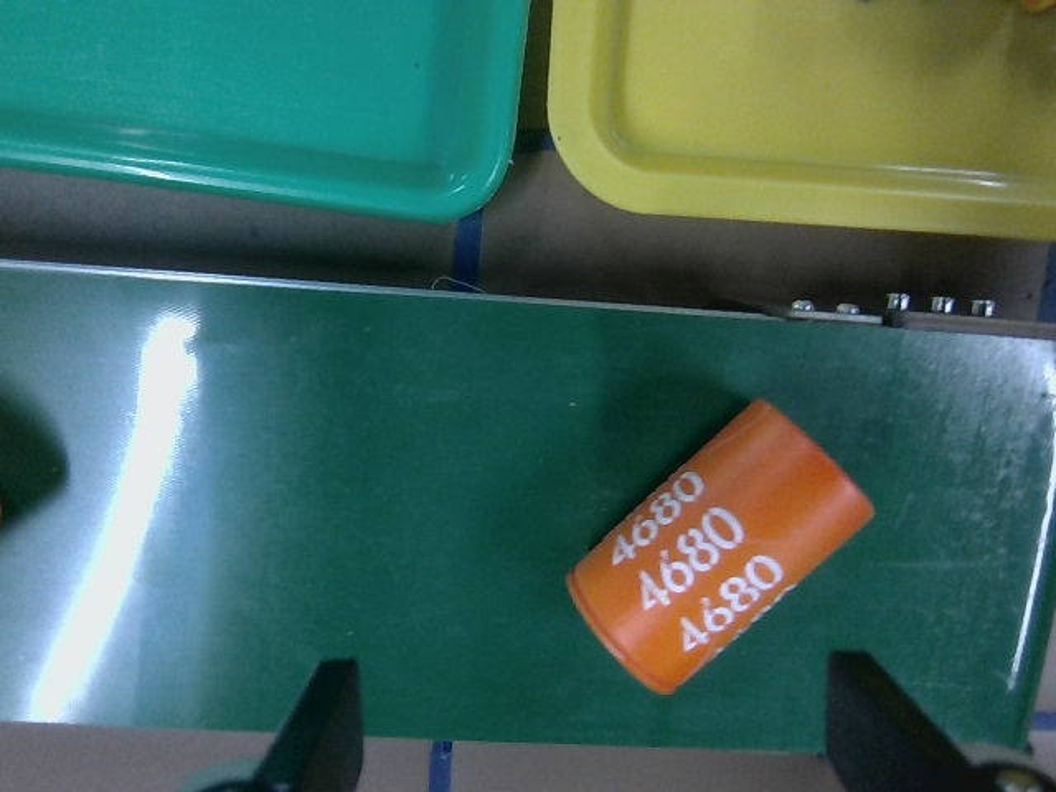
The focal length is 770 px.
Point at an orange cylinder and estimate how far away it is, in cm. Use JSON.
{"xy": [761, 507], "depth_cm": 21.1}
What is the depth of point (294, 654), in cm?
24.6
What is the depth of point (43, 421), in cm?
22.8
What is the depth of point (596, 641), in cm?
25.0
